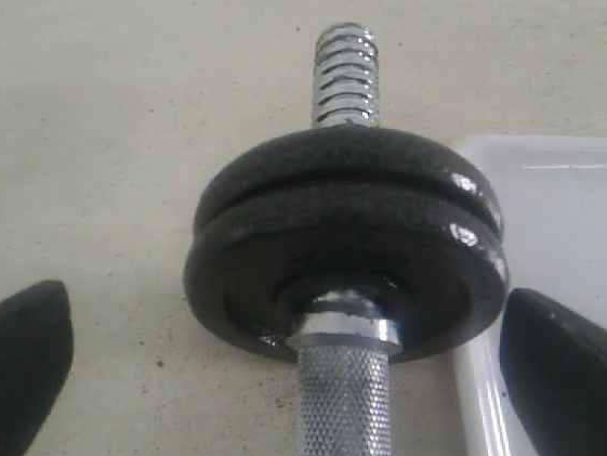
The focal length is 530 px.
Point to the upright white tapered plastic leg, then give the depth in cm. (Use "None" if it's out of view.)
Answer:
None
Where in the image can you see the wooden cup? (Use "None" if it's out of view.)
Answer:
None
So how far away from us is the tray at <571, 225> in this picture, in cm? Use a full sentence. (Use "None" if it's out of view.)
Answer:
The tray at <571, 225> appears at a camera distance of 19.6 cm.
